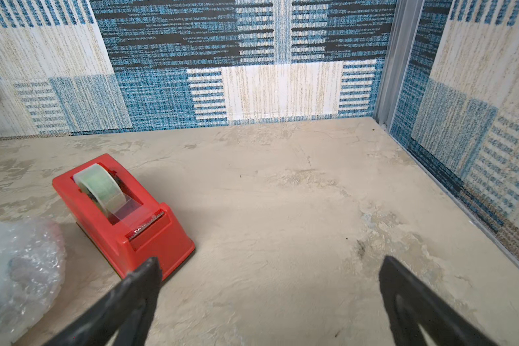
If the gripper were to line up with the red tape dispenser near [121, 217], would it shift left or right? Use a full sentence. With the gripper as reference, the red tape dispenser near [121, 217] sits to the left.
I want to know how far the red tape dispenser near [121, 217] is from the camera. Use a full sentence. Relative to the camera, the red tape dispenser near [121, 217] sits at a depth of 20.8 centimetres.
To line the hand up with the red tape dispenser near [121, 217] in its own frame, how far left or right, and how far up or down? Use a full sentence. Aligning the claw with the red tape dispenser near [121, 217] in the gripper's frame takes 14.1 centimetres left and 6.1 centimetres down.
